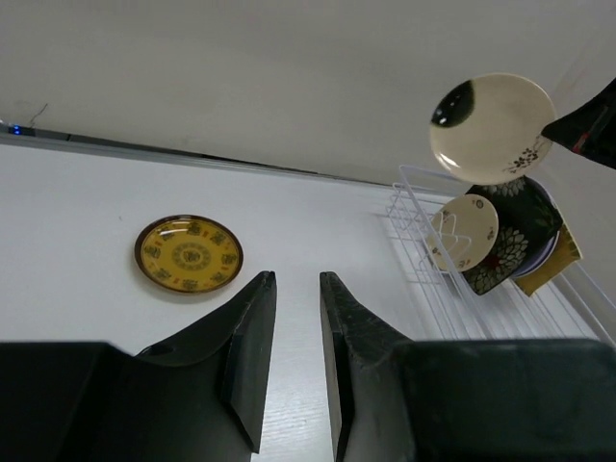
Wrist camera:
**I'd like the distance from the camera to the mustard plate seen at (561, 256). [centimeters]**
roughly 63 cm

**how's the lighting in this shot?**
It's fairly dim, with the black gripper parts looking very dark.

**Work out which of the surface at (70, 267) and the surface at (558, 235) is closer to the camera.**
the surface at (70, 267)

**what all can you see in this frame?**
A white table with a yellow patterned plate, a white wire rack holding several plates, a cream plate held up by a dark gripper, and black gripper fingers in front.

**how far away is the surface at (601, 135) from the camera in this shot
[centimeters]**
roughly 35 cm

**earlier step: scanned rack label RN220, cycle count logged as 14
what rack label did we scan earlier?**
RN220

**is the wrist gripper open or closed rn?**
open, jaws apart

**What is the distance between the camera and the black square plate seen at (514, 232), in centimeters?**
roughly 62 cm

